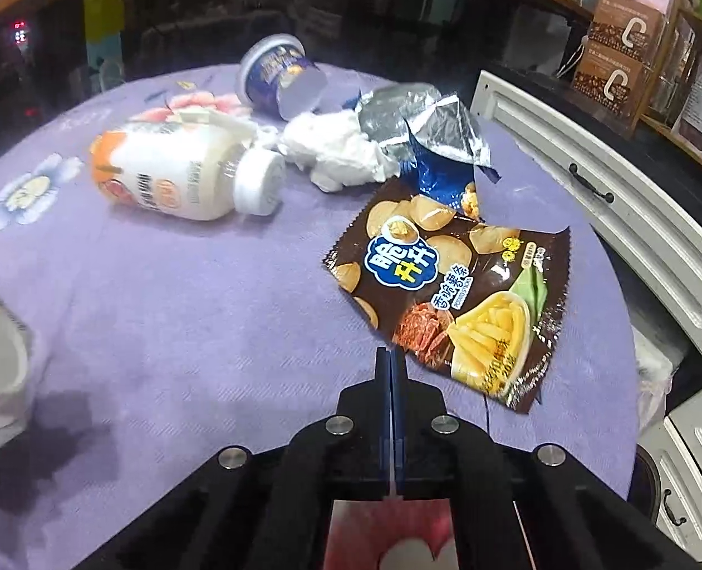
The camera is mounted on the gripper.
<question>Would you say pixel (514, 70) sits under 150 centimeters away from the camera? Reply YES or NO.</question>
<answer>YES</answer>
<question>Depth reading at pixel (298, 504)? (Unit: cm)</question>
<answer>roughly 5.6 centimeters</answer>
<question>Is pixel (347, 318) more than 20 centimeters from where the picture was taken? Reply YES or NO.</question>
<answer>NO</answer>
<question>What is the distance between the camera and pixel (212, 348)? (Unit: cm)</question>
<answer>roughly 15.0 centimeters</answer>
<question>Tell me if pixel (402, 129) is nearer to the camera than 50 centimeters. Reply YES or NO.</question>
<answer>YES</answer>
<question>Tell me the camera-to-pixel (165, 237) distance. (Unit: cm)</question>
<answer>roughly 19.5 centimeters</answer>
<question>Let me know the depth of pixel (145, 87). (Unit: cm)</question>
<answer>roughly 41.0 centimeters</answer>
